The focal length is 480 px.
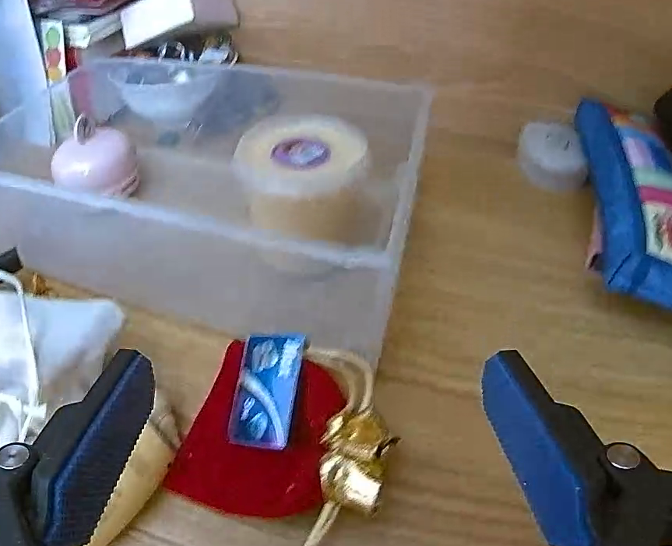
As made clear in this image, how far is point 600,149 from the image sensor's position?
28.3cm

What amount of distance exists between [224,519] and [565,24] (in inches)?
15.21

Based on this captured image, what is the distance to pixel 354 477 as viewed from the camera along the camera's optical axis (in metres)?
0.159

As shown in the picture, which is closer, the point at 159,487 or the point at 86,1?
the point at 159,487

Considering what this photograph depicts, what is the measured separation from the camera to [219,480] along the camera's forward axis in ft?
0.567

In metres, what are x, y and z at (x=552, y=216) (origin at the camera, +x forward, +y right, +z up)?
(0.320, 0.156, 0.038)

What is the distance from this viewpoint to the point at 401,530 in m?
0.169

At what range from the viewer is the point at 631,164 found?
253 mm

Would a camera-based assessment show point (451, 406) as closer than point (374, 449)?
No

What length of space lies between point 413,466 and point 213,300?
0.115 m

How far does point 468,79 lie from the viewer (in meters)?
0.362

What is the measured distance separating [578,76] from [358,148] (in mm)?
230

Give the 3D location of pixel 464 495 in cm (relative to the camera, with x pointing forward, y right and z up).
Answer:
(18.0, 5.4, -9.3)

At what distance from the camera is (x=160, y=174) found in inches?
12.86

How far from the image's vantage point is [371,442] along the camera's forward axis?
165 millimetres

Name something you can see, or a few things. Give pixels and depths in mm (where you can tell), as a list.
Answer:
- banana [137, 463]
- blue pouch [660, 223]: 219 mm
- blue packet [265, 389]: 190 mm
- clear plastic bin [199, 243]
- tan roll [300, 175]: 219 mm
- pink macaron-shaped case [95, 163]: 270 mm

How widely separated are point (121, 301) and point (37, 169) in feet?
0.430

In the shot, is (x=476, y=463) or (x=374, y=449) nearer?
(x=374, y=449)
